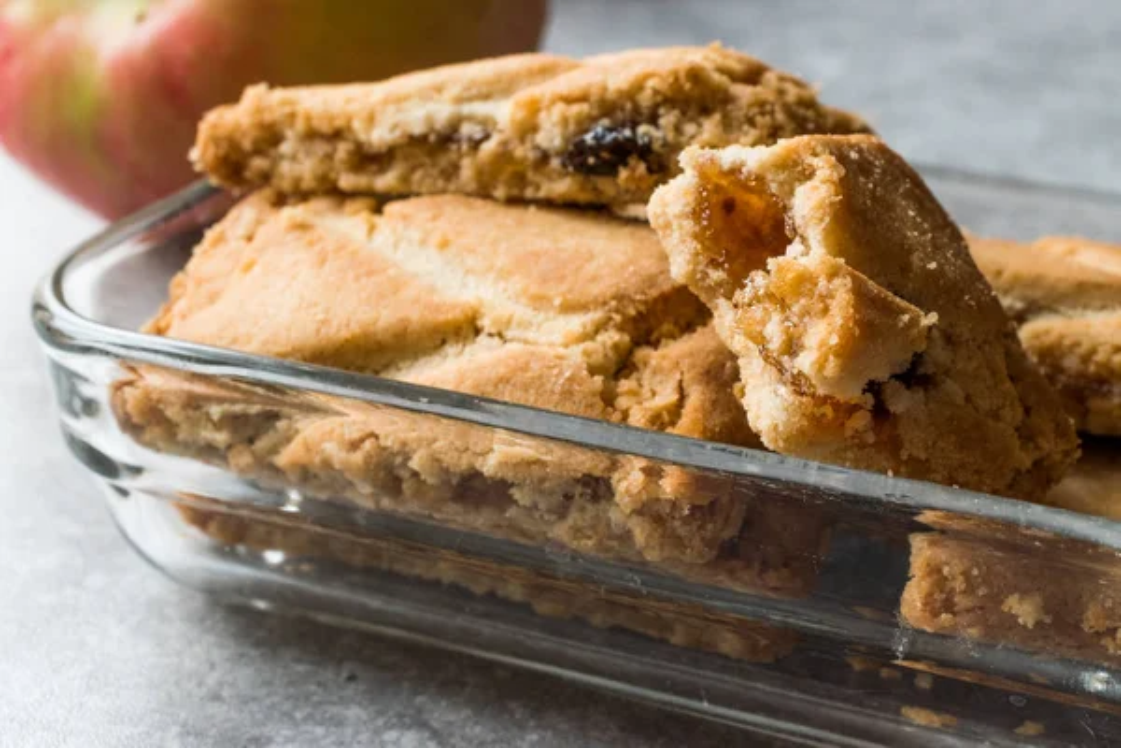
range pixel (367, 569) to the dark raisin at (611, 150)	6.1 cm
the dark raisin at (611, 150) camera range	26.1 cm
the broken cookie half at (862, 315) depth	22.2 cm
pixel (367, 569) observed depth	25.9 cm
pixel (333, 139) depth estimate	27.9 cm
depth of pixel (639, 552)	23.8 cm
